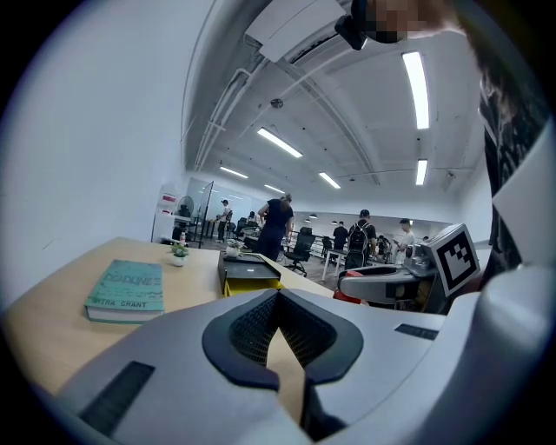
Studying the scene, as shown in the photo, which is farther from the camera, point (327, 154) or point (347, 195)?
point (347, 195)

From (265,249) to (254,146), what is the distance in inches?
162.30

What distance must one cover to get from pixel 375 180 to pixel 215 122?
17.371ft

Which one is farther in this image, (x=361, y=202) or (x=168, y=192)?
(x=361, y=202)

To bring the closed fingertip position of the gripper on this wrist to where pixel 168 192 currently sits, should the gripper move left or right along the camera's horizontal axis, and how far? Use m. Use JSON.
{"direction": "left", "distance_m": 1.708}

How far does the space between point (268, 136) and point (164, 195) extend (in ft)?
7.479

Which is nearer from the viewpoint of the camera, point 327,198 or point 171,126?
point 171,126

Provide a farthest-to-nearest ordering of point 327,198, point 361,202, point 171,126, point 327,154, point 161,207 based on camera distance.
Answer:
point 327,198 > point 361,202 > point 327,154 > point 161,207 > point 171,126

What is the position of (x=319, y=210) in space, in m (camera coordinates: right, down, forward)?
(1.779, -0.494, 5.531)

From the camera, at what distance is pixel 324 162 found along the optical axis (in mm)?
4415

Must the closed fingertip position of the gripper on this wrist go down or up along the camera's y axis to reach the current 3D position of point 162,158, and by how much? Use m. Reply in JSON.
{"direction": "up", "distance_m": 0.838}

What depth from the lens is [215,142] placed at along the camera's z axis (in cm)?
431.8

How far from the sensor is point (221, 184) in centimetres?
534.2

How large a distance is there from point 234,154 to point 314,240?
4692 mm

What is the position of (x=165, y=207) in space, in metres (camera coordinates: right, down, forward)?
(-1.724, -0.228, 1.643)

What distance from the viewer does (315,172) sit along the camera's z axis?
17.252 ft

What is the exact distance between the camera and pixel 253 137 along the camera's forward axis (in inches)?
150.86

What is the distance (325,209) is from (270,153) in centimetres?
319.1

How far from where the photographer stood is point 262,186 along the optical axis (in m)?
6.288

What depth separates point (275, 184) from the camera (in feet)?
20.673

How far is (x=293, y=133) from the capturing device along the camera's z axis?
3.327 m

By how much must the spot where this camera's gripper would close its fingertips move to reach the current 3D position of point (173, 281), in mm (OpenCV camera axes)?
(-355, 142, 235)

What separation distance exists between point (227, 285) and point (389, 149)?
441.3 centimetres

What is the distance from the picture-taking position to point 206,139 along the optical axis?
277.4 cm

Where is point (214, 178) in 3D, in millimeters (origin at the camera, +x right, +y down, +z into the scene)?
(-2792, -1904, 5248)

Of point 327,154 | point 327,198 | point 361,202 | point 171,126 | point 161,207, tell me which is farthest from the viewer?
point 327,198

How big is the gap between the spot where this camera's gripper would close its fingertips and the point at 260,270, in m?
0.429
